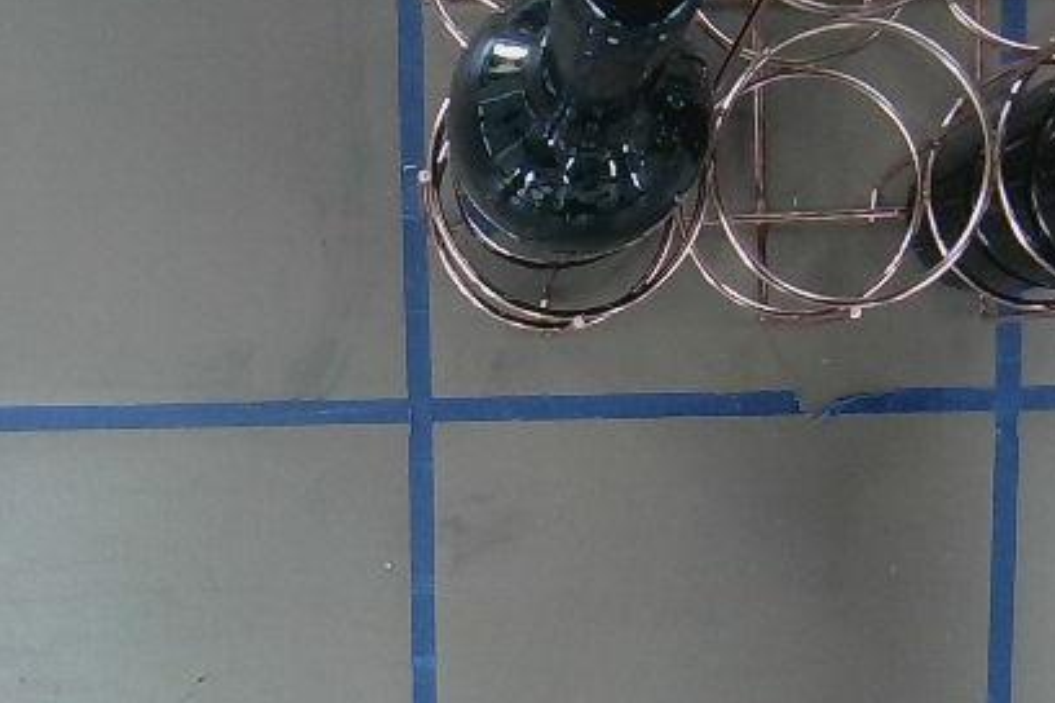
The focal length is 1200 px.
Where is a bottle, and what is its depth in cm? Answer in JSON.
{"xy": [580, 94], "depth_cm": 27.4}
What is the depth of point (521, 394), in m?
0.483
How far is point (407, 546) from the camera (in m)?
0.490
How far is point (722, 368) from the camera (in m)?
0.481
